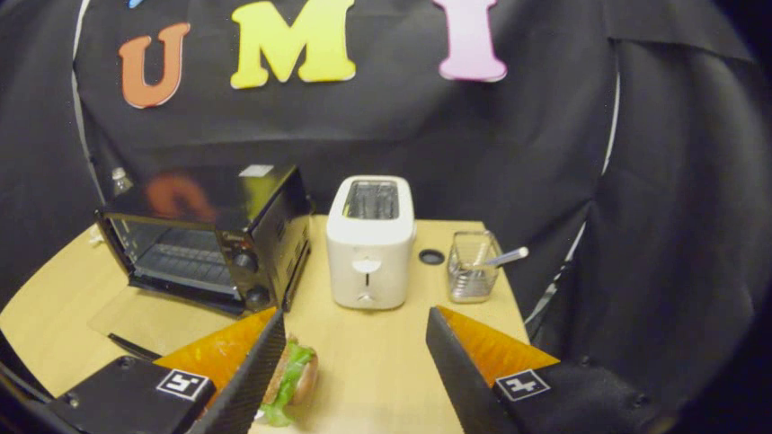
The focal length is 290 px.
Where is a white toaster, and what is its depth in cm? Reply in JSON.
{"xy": [370, 239], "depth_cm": 37.8}
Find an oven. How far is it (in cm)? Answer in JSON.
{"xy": [210, 230], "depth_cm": 33.5}
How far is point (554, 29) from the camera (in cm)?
49.5
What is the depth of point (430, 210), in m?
0.78
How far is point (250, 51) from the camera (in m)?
0.65
